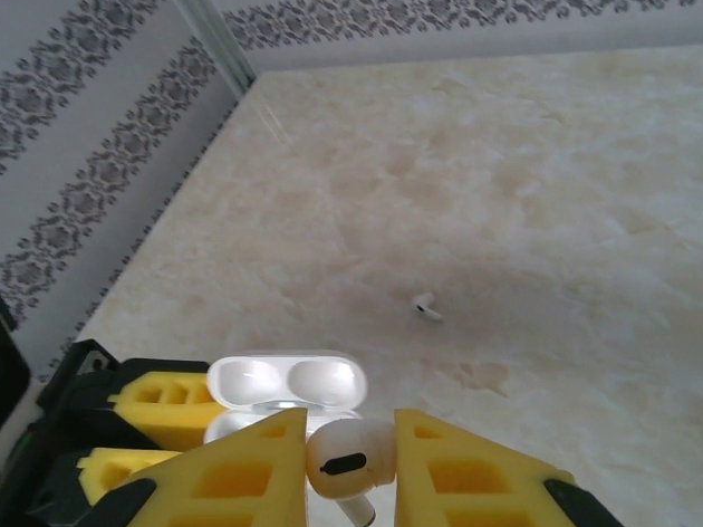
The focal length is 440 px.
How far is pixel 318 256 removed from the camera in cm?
50.7

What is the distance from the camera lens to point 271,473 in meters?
0.067

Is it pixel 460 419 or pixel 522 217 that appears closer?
pixel 460 419

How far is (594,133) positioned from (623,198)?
0.300 ft

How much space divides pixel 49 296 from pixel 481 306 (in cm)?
57.8

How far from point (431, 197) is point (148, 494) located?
0.463 meters

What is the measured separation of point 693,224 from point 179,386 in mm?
423

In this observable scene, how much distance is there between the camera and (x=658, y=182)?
0.408 meters

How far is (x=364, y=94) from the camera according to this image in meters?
0.645

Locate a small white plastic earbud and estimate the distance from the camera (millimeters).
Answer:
(349, 461), 82 millimeters

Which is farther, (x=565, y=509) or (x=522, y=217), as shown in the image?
(x=522, y=217)

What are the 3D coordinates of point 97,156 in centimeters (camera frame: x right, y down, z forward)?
(-37.0, -15.5, 63.3)

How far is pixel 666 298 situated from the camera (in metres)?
0.352

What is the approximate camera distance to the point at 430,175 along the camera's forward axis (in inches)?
20.17

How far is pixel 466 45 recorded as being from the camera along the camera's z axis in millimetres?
602

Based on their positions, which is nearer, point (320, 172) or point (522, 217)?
point (522, 217)

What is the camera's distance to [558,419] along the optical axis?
0.333m

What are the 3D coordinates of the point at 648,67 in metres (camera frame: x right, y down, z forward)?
(0.329, -0.217, 0.484)
